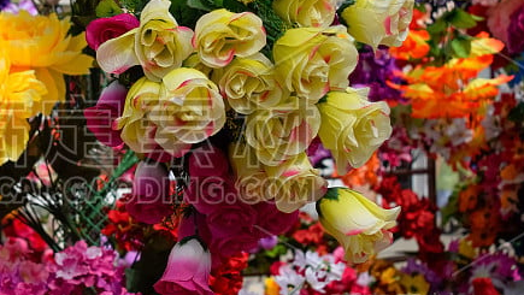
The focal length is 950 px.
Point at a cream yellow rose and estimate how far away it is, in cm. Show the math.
Position in the image: (148, 43)
Opposite edges: (99, 65), (188, 28)
Size in the image = √((188 - 99)² + (65 - 28)²) = 96 px
Actual size ≈ 8.2 cm
Distance = focal length × actual size / size in the image = 950 × 8.2 / 96 = 81.1 cm
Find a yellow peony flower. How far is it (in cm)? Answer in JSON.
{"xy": [33, 48], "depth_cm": 101.2}
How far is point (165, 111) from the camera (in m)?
0.791
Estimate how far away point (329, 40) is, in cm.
79.5
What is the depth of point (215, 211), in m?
0.875
